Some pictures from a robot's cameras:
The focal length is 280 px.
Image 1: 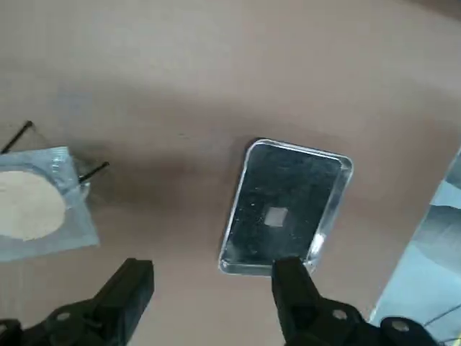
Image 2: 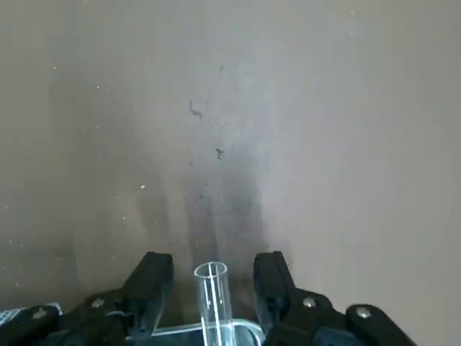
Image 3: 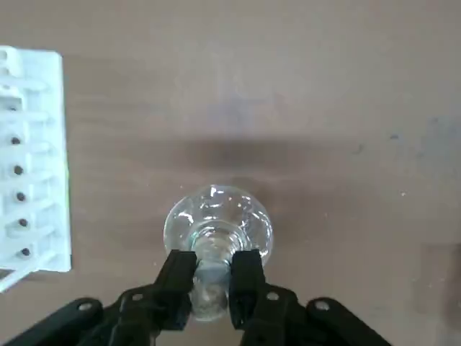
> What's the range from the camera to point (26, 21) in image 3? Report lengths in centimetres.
~24.7 cm
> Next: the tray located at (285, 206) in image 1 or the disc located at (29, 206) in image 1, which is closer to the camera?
The disc
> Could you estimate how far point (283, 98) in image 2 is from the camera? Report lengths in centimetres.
~19.7 cm
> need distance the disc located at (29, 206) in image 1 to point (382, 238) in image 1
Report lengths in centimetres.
~63.0 cm
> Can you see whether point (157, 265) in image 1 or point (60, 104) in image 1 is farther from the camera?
Point (157, 265) in image 1
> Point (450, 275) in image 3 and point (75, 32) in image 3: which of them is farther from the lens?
Point (450, 275) in image 3
